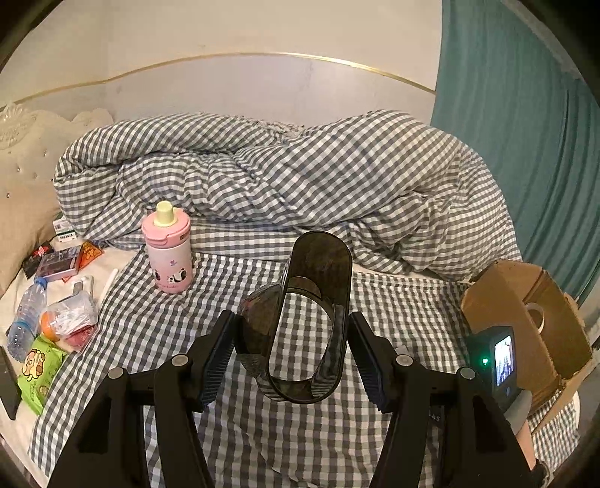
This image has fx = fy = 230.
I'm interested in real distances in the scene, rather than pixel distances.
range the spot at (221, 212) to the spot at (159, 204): 12.4 centimeters
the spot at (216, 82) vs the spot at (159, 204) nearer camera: the spot at (159, 204)
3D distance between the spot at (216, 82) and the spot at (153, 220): 108.2 centimeters
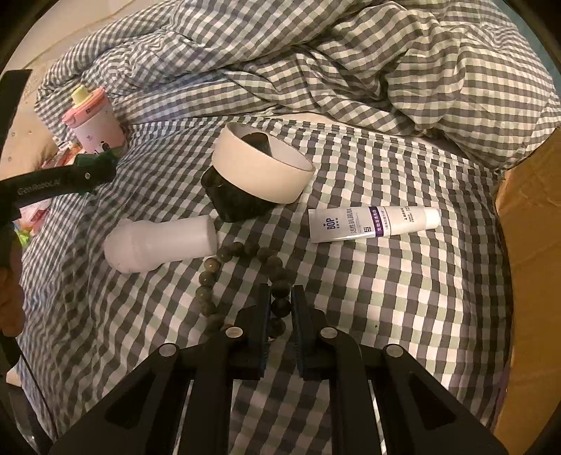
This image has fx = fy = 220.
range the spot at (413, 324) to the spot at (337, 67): 29.8 centimeters
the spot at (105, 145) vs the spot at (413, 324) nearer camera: the spot at (413, 324)
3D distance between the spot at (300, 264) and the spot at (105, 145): 37.3 centimeters
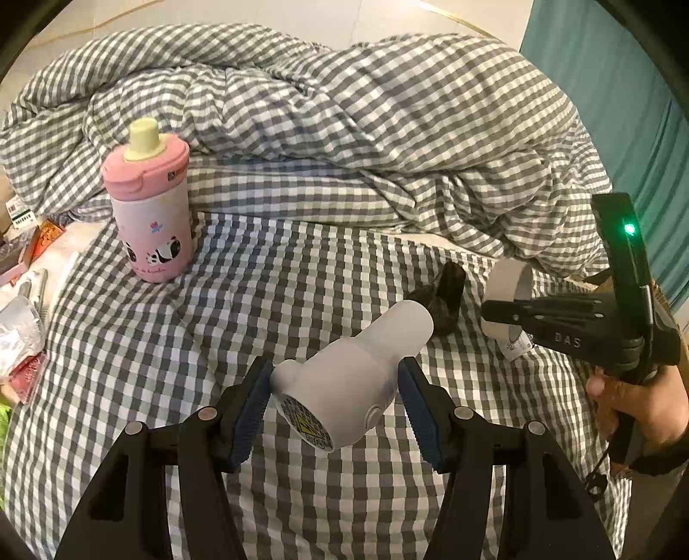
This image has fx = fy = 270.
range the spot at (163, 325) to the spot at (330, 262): 18.2 centimeters
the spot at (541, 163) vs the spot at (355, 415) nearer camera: the spot at (355, 415)
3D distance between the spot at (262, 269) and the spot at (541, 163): 38.7 centimeters
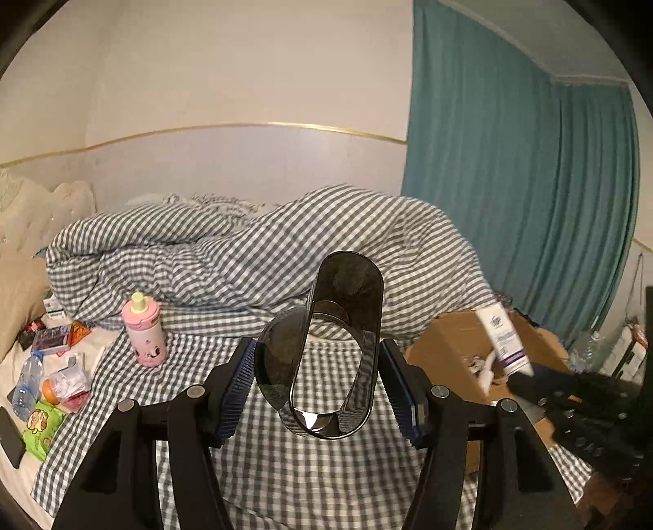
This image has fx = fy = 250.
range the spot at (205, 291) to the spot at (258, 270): 12.7 centimeters
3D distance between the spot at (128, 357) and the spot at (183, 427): 56.1 centimeters
